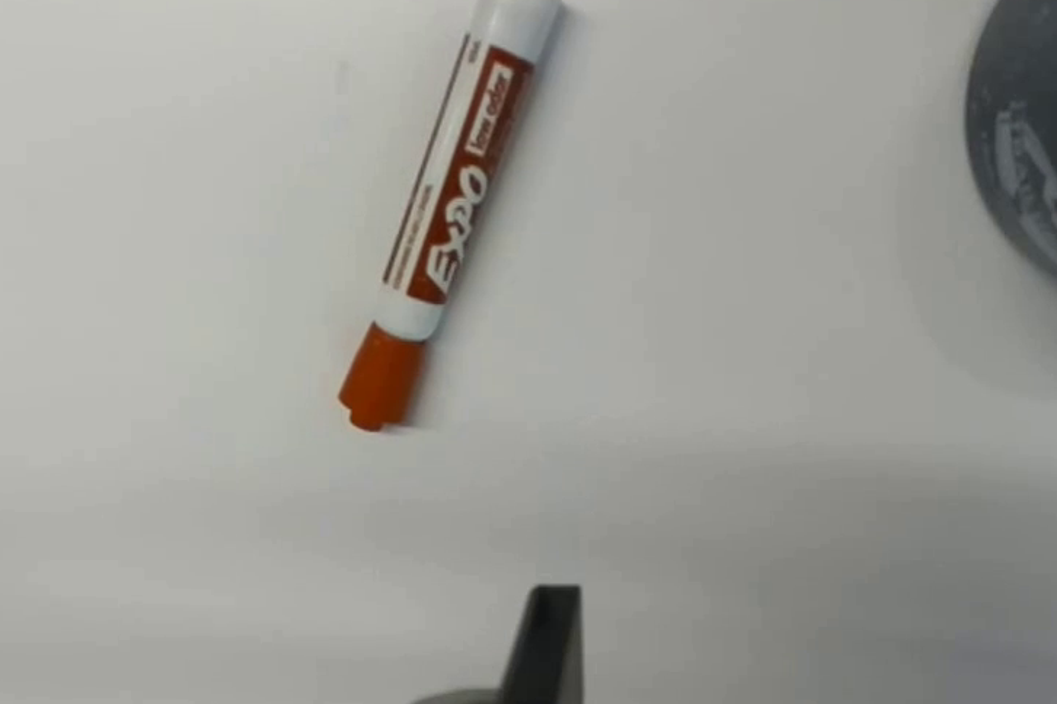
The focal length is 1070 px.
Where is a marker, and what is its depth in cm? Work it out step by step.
Position in the image: (444, 198)
Edges: (412, 189), (478, 214)
Apparent size = √((478 - 412)² + (214 - 189)²) = 71 px
True size ≈ 1.8 cm
Distance from the camera = focal length · true size / apparent size = 1070 · 1.8 / 71 = 27.1 cm
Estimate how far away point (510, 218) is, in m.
0.283
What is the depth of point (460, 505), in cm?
30.9
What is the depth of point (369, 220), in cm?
28.1
